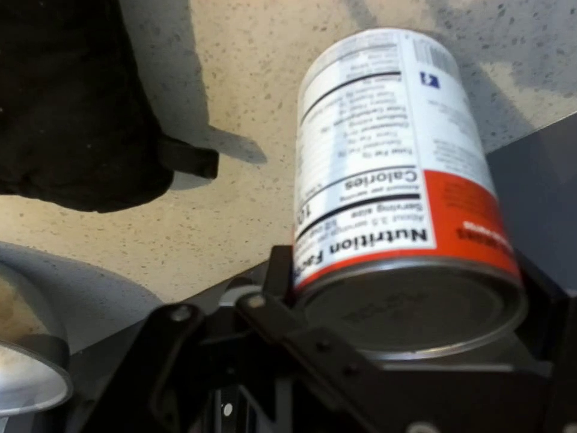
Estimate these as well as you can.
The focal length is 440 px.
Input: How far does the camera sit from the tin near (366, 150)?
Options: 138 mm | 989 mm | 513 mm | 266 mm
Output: 138 mm
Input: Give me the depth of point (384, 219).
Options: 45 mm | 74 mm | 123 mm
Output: 123 mm
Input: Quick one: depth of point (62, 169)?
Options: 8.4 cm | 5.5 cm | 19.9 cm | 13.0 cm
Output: 19.9 cm
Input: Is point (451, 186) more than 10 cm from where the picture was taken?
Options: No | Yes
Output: Yes
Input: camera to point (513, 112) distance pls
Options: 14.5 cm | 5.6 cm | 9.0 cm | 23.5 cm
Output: 23.5 cm
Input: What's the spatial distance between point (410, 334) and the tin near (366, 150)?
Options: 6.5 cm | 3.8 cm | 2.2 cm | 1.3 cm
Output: 6.5 cm
